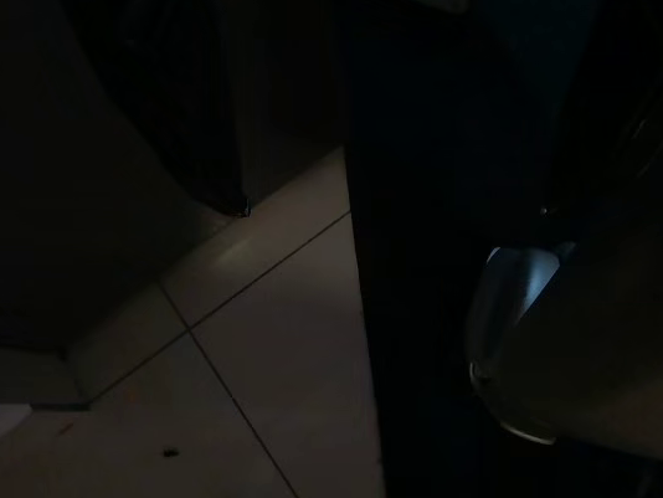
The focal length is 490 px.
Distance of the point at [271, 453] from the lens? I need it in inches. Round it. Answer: 26 inches.
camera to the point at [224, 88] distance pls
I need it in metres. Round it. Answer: 0.09 metres.
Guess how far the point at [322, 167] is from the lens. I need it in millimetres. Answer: 779 millimetres.
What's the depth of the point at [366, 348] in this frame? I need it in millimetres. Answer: 684 millimetres.
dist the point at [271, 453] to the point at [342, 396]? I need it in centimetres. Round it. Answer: 12 centimetres.
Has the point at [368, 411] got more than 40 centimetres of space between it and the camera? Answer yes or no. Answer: Yes.
